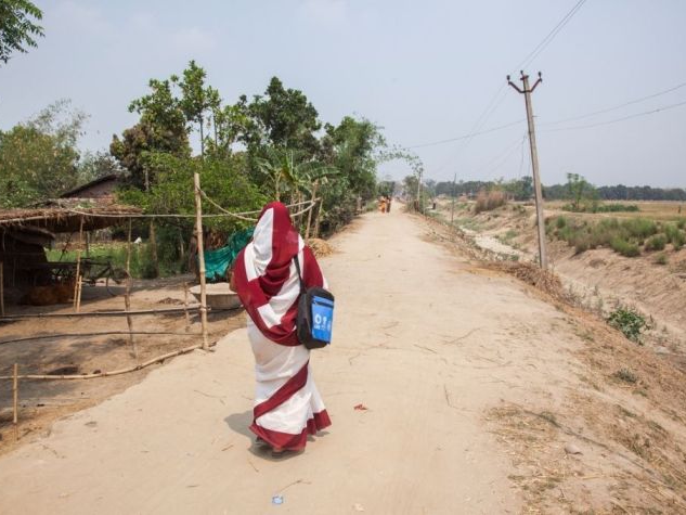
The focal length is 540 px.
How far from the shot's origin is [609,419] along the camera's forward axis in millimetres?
5383

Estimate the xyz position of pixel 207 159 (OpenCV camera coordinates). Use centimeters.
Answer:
(-410, -295, 1620)

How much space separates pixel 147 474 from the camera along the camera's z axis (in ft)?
12.6

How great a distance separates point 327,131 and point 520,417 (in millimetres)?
25094

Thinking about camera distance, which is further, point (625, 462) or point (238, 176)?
point (238, 176)

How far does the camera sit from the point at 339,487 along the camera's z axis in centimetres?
363

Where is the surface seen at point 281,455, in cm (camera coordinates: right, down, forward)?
(-46, 149, 403)

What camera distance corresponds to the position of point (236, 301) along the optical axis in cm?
1013

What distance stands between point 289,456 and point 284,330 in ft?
3.23

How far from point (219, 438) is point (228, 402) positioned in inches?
32.7

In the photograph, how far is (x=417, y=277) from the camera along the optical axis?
12974 mm

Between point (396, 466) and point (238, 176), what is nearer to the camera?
point (396, 466)

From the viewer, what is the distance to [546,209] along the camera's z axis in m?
47.2

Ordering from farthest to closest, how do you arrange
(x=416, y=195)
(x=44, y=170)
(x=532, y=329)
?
(x=416, y=195), (x=44, y=170), (x=532, y=329)

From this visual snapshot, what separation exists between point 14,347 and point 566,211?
1568 inches

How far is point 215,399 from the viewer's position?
5.32m

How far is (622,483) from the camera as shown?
3.84 metres

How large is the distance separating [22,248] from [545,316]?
13.1m

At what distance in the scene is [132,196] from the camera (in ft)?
50.5

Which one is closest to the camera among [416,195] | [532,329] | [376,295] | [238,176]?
[532,329]

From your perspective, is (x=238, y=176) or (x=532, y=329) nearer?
(x=532, y=329)

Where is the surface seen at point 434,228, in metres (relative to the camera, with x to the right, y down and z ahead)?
(5.10, -1.65, 30.16)

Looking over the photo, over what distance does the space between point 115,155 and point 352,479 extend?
25.6 m
